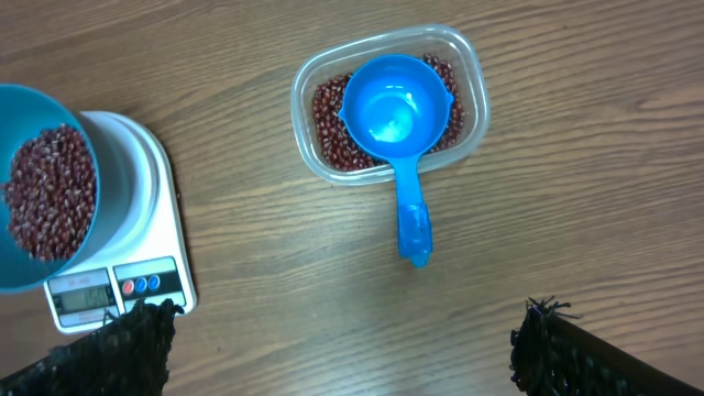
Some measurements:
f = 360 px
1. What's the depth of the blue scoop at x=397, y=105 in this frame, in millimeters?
Its depth is about 330 mm.
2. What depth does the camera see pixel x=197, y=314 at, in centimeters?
37.6 cm from the camera.
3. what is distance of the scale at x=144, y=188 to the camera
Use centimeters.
Close to 34.5 cm.
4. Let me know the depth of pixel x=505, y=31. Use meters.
Around 0.358 m.
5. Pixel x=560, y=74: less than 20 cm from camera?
no
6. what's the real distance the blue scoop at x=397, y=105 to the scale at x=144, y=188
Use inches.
My estimate is 10.1 in.
